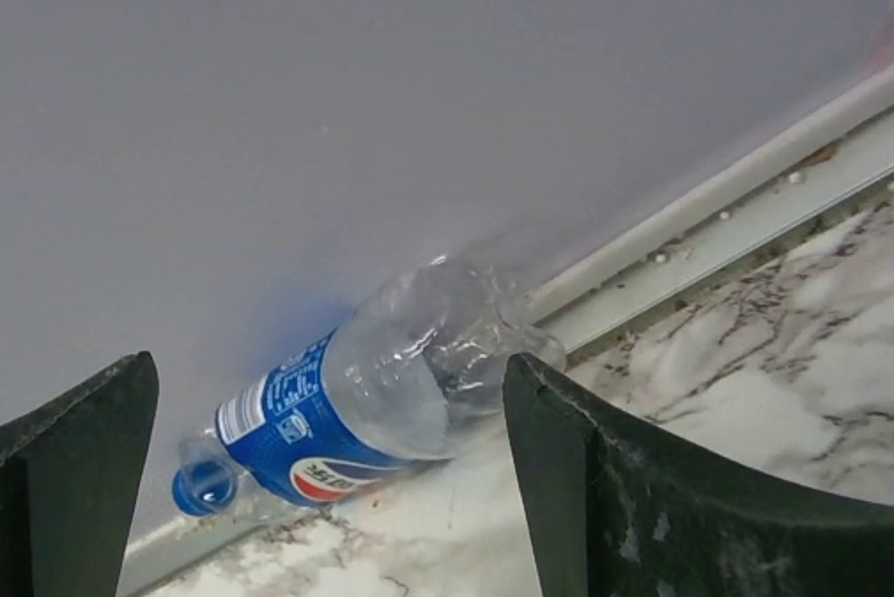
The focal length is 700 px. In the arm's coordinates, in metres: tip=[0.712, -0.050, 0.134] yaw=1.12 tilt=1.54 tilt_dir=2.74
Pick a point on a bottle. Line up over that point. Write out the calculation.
Bottle: pixel (397, 390)
Going straight down, the gripper lands at: (630, 485)
Gap right in the image ≈ -0.045 m
Gap up in the image ≈ 0.035 m
Image right, in the arm's axes = (cos(yaw), sin(yaw)) = (cos(1.12), sin(1.12)) = (0.436, 0.900)
Image up, in the arm's axes = (-sin(yaw), cos(yaw)) = (-0.900, 0.436)
Move = gap right × image right + gap up × image up = -0.045 × (0.436, 0.900) + 0.035 × (-0.900, 0.436) = (-0.051, -0.025) m
Goal = tip + move = (0.712, -0.050) + (-0.051, -0.025) = (0.661, -0.075) m
Distance to move = √((-0.051)² + (-0.025)²) = 0.057 m
Lined up before the move (within 0.02 m)? 0.057 ≥ 0.02, so no
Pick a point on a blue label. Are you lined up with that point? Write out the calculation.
Blue label: pixel (284, 431)
Going straight down, the gripper lands at: (630, 485)
Gap right in the image ≈ -0.101 m
Gap up in the image ≈ 0.039 m
Image right, in the arm's axes = (cos(yaw), sin(yaw)) = (cos(1.12), sin(1.12)) = (0.436, 0.900)
Image up, in the arm's axes = (-sin(yaw), cos(yaw)) = (-0.900, 0.436)
Move = gap right × image right + gap up × image up = -0.101 × (0.436, 0.900) + 0.039 × (-0.900, 0.436) = (-0.079, -0.074) m
Goal = tip + move = (0.712, -0.050) + (-0.079, -0.074) = (0.633, -0.124) m
Distance to move = √((-0.079)² + (-0.074)²) = 0.108 m
Lined up (within 0.02 m)? 0.108 ≥ 0.02, so no
